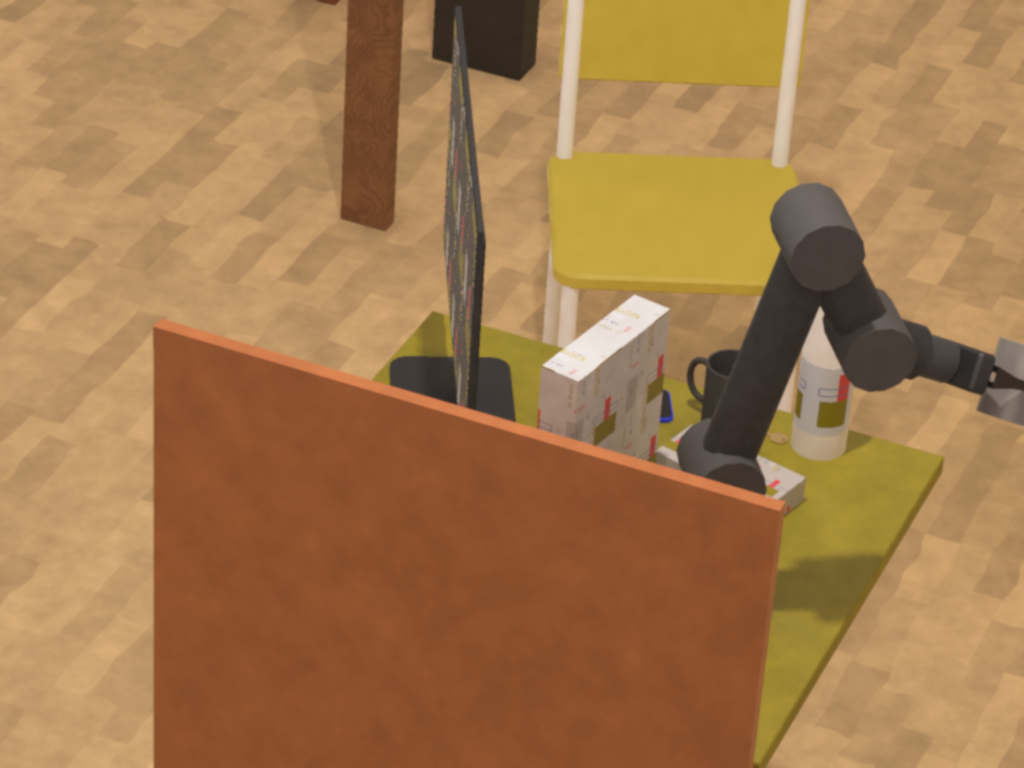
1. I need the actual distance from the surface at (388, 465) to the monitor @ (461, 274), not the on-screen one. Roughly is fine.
approximately 0.6 m
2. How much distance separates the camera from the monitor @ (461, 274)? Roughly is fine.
approximately 4.6 m
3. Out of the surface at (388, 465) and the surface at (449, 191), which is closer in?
the surface at (388, 465)
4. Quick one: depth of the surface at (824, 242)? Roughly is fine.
approximately 4.2 m
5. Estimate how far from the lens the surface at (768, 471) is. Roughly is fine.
approximately 4.7 m
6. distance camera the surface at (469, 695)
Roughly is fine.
approximately 4.2 m
